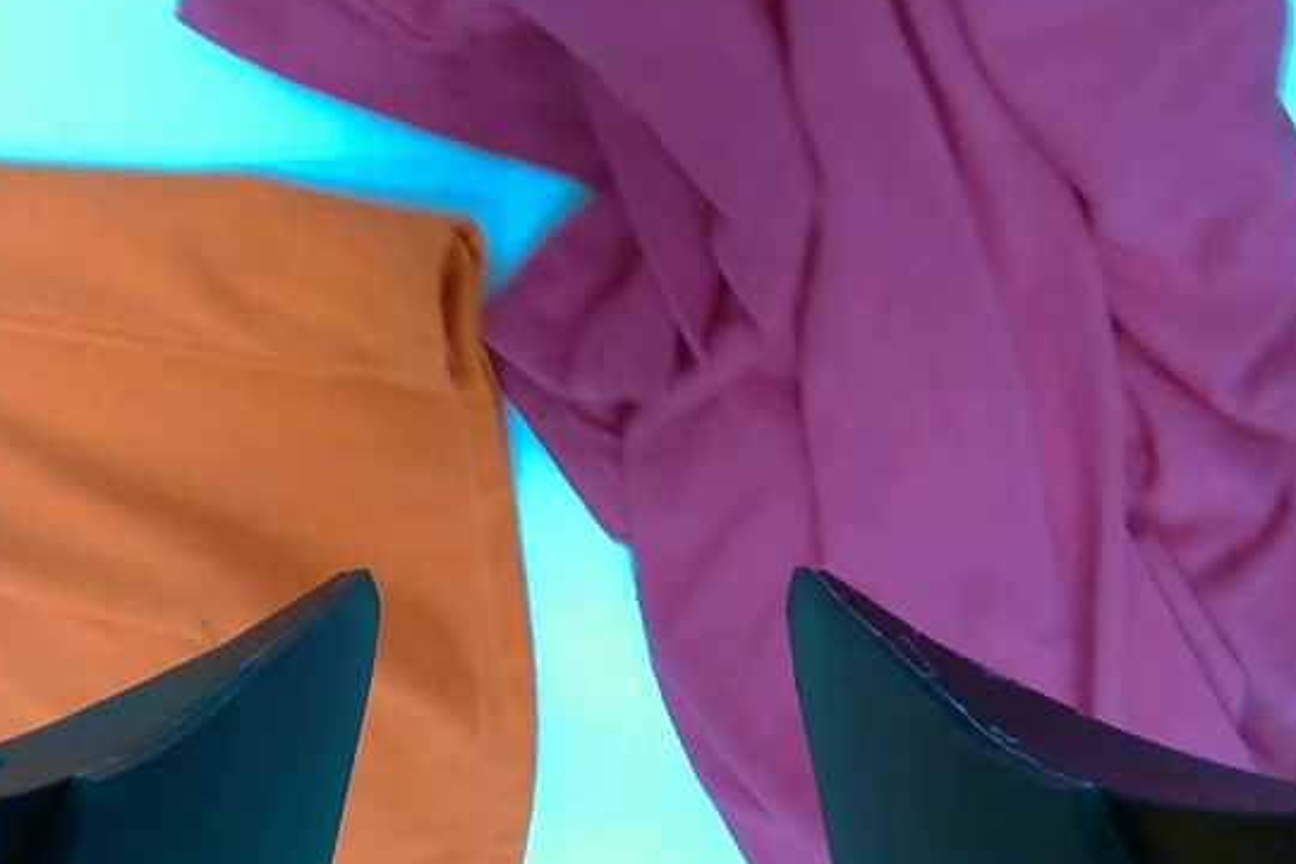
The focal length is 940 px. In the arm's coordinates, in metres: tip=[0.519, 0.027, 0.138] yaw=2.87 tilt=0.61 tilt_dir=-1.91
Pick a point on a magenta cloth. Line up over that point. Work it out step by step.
Magenta cloth: at (945, 300)
Where the gripper would land: (564, 432)
Offset right in the image: about 0.092 m
Offset up in the image: about 0.038 m
Image right, in the arm's axes = (cos(yaw), sin(yaw)) = (cos(2.87), sin(2.87)) = (-0.963, 0.268)
Image up, in the arm's axes = (-sin(yaw), cos(yaw)) = (-0.268, -0.963)
Move = offset right * image right + offset up * image up = 0.092 * (-0.963, 0.268) + 0.038 * (-0.268, -0.963) = (-0.099, -0.012) m
New position = tip + move = (0.519, 0.027) + (-0.099, -0.012) = (0.420, 0.015) m
Distance to move = sqrt((-0.099)^2 + (-0.012)^2) = 0.100 m
Lined up before the move (within 0.02 m)? 0.100 >= 0.02, so no
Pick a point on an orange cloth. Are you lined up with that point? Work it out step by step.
Orange cloth: at (130, 405)
Where the gripper would land: (564, 432)
Offset right in the image: about -0.120 m
Offset up in the image: about 0.008 m
Image right, in the arm's axes = (cos(yaw), sin(yaw)) = (cos(2.87), sin(2.87)) = (-0.963, 0.268)
Image up, in the arm's axes = (-sin(yaw), cos(yaw)) = (-0.268, -0.963)
Move = offset right * image right + offset up * image up = -0.120 * (-0.963, 0.268) + 0.008 * (-0.268, -0.963) = (0.113, -0.040) m
New position = tip + move = (0.519, 0.027) + (0.113, -0.040) = (0.632, -0.013) m
Distance to move = sqrt(0.113^2 + (-0.040)^2) = 0.120 m
Lined up (within 0.02 m)? 0.120 >= 0.02, so no
